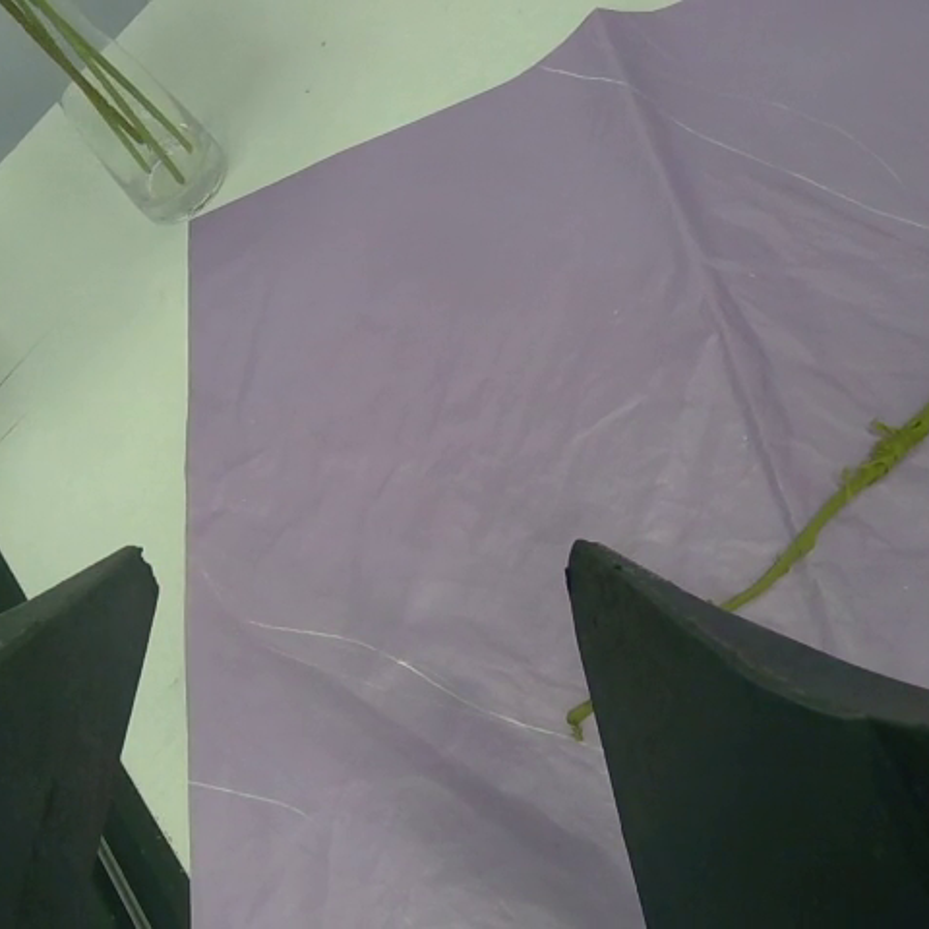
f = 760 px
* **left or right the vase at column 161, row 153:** left
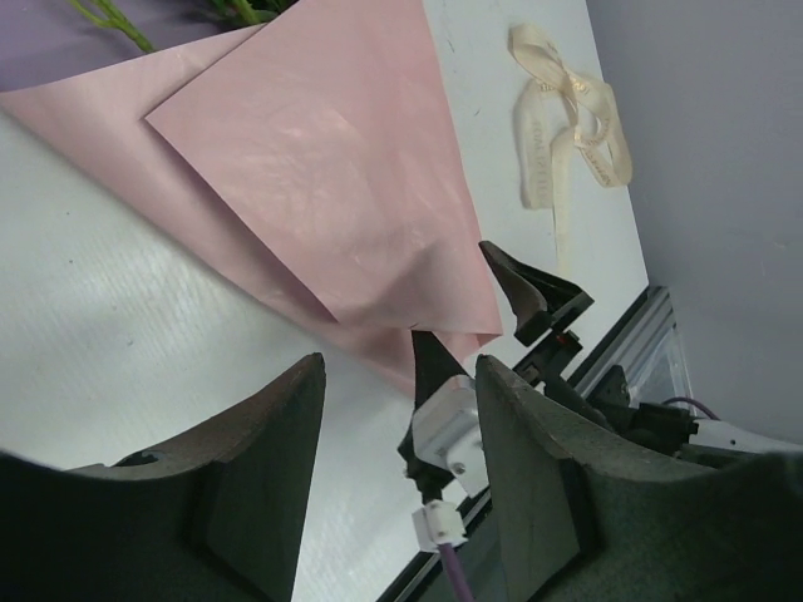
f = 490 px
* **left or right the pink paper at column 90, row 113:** left
